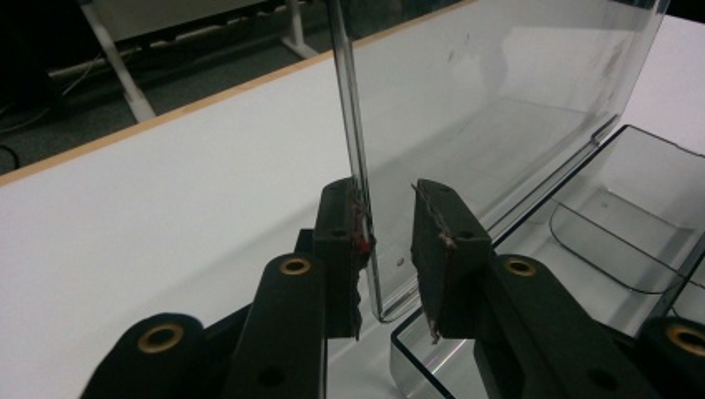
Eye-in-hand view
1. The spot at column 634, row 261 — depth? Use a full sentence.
The depth of the spot at column 634, row 261 is 0.169 meters.
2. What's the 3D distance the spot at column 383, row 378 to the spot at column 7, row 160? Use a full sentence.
The 3D distance between the spot at column 383, row 378 and the spot at column 7, row 160 comes to 1.717 meters.
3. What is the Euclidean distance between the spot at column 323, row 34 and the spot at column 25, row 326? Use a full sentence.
The segment joining the spot at column 323, row 34 and the spot at column 25, row 326 has a length of 1.961 meters.
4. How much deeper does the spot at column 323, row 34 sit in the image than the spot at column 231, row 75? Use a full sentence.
Along the depth axis, the spot at column 323, row 34 lies beyond the spot at column 231, row 75 by 0.260 meters.
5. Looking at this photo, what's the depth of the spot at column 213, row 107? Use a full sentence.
The distance from the camera to the spot at column 213, row 107 comes out to 0.304 meters.
